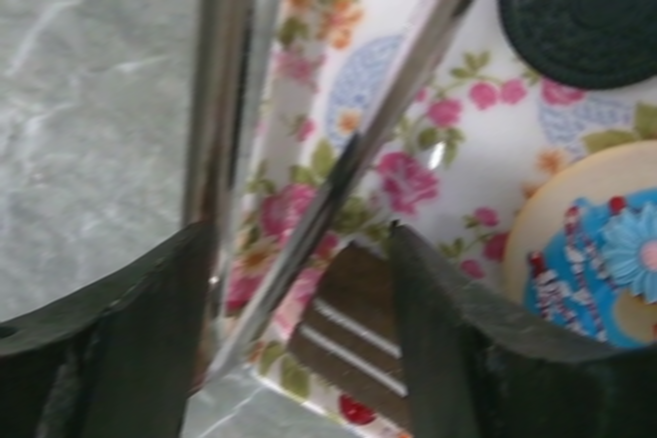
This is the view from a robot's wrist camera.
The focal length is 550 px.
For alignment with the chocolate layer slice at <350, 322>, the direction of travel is right.
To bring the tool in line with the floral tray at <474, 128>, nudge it right.
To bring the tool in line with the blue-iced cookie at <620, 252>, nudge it right.
